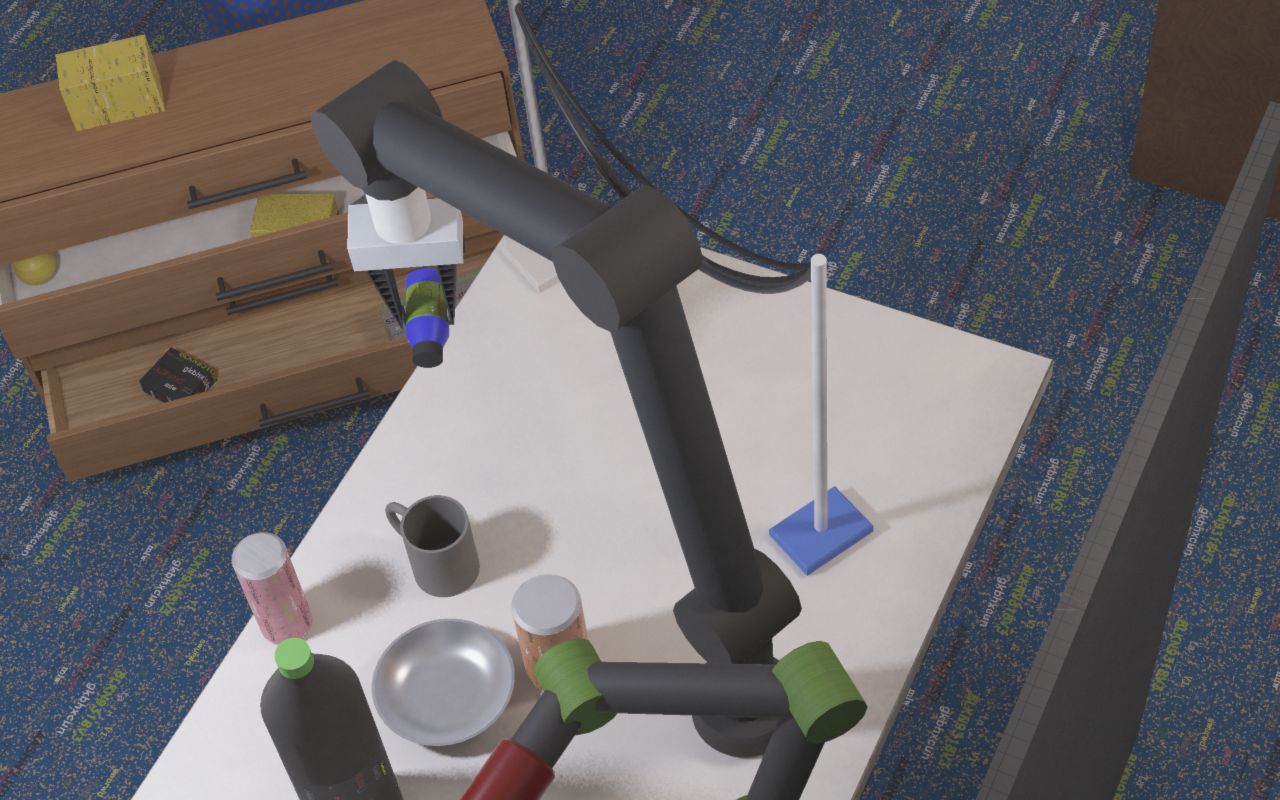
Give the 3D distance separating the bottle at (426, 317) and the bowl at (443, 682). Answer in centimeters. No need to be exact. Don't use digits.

Thirty-six centimetres.

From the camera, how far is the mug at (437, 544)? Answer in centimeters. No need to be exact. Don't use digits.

Two hundred eighteen centimetres.

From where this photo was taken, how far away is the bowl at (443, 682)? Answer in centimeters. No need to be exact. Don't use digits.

Two hundred nine centimetres.

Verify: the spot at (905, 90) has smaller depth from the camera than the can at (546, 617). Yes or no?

No.

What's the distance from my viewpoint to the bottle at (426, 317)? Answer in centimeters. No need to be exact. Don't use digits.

Two hundred seven centimetres.

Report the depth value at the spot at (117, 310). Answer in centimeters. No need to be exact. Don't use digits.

Two hundred eighty-seven centimetres.

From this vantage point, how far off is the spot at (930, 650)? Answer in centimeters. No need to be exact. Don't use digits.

Two hundred ninety-one centimetres.

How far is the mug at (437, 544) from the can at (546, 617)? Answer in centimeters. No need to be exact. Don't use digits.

Twenty-four centimetres.

